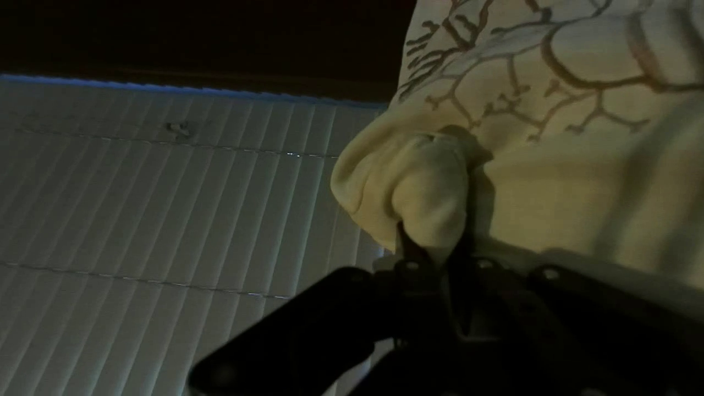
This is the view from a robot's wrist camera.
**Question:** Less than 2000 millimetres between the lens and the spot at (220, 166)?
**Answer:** yes

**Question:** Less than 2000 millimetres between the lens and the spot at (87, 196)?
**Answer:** yes

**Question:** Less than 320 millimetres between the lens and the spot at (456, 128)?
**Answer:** yes

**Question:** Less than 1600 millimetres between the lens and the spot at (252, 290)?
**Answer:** yes

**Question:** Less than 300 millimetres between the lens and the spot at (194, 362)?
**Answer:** no

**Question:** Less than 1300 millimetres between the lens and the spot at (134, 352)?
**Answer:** yes

